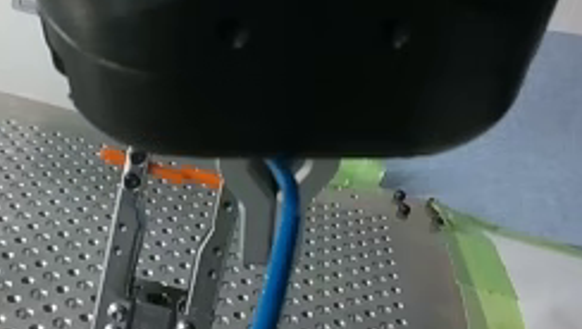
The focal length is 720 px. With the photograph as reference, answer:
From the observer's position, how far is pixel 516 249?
63.8cm

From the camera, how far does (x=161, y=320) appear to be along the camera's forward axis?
191 mm

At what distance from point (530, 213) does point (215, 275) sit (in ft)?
1.935

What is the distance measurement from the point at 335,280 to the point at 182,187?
0.149 meters

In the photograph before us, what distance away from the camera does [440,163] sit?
783mm

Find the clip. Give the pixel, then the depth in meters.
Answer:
(151, 308), 0.190 meters

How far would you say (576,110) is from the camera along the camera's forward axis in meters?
0.911

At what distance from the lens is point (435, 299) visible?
19.58 inches

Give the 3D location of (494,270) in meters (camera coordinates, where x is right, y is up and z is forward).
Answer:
(0.155, -0.082, 0.569)

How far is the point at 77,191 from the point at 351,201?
0.778 ft

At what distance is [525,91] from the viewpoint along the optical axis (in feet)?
3.072

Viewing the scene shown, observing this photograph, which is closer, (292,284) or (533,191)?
(292,284)

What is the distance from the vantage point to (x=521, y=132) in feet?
2.799

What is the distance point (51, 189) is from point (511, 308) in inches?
13.06

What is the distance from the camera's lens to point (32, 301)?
0.373 m

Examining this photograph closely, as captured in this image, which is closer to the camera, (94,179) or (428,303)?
(428,303)

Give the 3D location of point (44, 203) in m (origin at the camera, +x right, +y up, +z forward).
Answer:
(-0.167, -0.026, 0.476)
